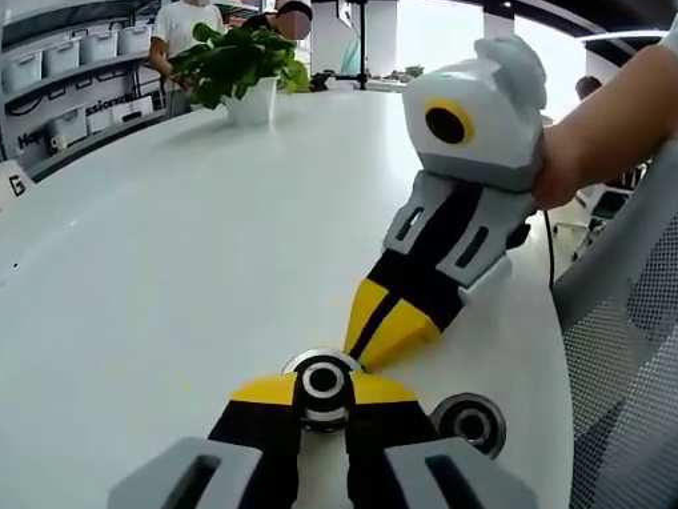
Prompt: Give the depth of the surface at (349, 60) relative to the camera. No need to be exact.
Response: The camera is 1656 mm from the surface at (349, 60).

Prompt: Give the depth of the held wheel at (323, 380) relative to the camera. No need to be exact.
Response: The camera is 126 mm from the held wheel at (323, 380).

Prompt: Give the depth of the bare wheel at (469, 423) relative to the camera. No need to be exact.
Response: The camera is 105 mm from the bare wheel at (469, 423).

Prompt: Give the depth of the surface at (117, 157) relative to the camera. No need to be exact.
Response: The camera is 554 mm from the surface at (117, 157).

